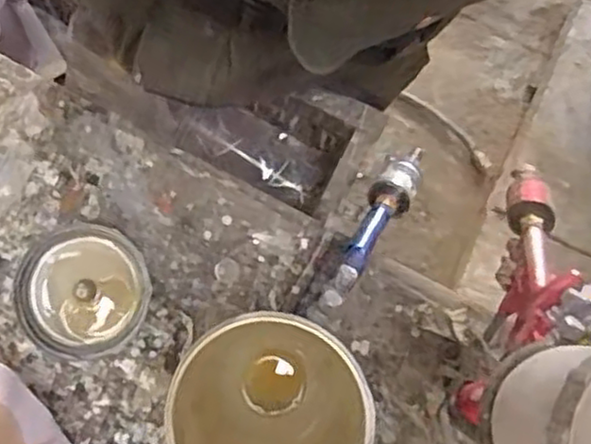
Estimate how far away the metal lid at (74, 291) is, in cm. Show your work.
Edges: (13, 291), (151, 291)
True size ≈ 11.1 cm
Size in pixels = 151 − 13 = 138 px
Focal length ≈ 700 px
Depth = focal length × true size / size in pixels = 700 × 11.1 / 138 = 56.3 cm
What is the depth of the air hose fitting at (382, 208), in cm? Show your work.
Edges: (410, 153), (340, 304)
True size ≈ 13.4 cm
Size in pixels = √((410 − 340)² + (304 − 153)²) = 166 px
Depth = focal length × true size / size in pixels = 700 × 13.4 / 166 = 56.5 cm
